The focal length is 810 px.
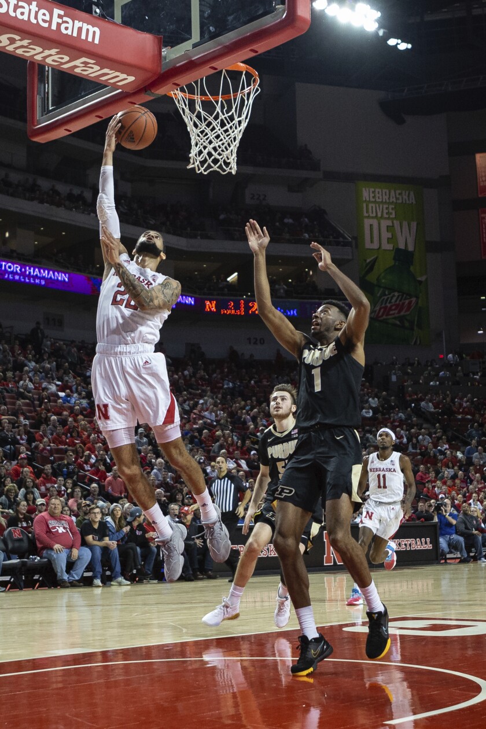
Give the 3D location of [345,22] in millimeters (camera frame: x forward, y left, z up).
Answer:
(31562, -4010, 13362)

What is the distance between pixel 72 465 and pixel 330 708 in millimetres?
13666

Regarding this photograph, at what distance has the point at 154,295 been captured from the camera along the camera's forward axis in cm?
568

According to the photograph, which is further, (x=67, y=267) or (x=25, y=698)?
(x=67, y=267)

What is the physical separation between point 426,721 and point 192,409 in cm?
2169

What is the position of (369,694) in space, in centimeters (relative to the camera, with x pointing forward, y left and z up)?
(445, -70, -182)

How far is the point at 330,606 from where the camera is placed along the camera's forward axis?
9.36m

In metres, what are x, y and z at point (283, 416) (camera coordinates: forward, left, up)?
(7.71, -0.38, -0.50)

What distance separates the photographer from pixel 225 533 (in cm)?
628

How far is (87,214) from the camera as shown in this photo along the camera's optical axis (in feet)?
104

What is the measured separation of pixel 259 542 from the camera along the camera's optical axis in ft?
23.5

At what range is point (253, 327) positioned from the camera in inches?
1463

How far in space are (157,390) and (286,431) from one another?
2156 millimetres

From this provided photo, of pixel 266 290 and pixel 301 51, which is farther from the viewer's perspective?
pixel 301 51

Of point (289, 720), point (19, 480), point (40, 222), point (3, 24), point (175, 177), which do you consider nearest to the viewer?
point (289, 720)

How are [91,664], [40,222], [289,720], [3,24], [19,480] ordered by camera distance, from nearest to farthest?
[289,720]
[3,24]
[91,664]
[19,480]
[40,222]

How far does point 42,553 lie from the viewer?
13.2 meters

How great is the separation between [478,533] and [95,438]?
9.25 m

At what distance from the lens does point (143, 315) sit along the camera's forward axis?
586cm

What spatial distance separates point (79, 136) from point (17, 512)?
22.5 m

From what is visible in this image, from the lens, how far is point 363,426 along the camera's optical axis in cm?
2967

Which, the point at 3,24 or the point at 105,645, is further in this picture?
the point at 105,645

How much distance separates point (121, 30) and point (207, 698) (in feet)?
13.9
